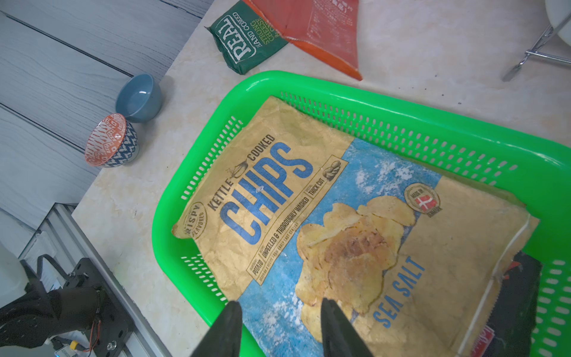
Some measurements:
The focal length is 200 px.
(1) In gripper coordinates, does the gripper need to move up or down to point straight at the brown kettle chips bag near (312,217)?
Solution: The gripper should go down.
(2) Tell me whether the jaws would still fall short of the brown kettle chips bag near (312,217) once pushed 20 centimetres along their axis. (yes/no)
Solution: No
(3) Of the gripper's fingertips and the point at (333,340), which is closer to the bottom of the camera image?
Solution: The point at (333,340) is closer to the bottom edge than the gripper's fingertips.
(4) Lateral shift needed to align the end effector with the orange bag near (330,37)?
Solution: 7.0 centimetres right or so.
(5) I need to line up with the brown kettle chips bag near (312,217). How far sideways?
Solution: It's 2.9 centimetres right.
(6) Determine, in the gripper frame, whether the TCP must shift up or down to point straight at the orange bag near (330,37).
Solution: Go up.
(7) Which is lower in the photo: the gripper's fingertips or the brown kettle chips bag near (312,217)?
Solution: In the photo, the gripper's fingertips appear lower than the brown kettle chips bag near (312,217).
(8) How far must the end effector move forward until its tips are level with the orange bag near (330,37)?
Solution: Approximately 30.1 centimetres.
